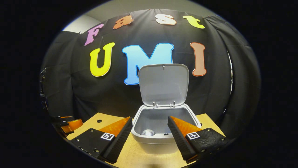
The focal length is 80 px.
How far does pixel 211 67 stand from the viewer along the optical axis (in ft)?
1.354

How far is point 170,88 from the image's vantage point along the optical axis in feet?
0.889

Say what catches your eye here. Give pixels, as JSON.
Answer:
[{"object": "bin", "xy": [160, 142]}, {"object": "table", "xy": [137, 156]}, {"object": "can", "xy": [148, 133]}]

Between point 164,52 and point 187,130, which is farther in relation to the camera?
point 164,52

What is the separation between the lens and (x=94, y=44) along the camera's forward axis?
44.2cm

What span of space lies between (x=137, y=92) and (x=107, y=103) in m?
0.309

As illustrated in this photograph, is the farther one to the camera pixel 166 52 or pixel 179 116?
pixel 166 52

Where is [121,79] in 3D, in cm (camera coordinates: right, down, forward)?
(-19.2, -5.3, 47.4)

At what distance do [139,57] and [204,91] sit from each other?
1.825 ft

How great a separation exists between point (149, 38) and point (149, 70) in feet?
1.088

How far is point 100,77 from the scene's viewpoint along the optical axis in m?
0.484

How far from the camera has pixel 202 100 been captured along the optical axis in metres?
0.484

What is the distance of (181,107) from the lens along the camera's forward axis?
278mm

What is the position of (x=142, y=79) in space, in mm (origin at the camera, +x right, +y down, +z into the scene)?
(-26, -30, 274)

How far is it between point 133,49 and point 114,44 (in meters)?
0.191

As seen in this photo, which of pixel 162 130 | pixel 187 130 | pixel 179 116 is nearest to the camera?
pixel 187 130

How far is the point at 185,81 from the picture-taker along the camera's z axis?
0.246 metres

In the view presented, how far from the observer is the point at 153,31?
394 millimetres
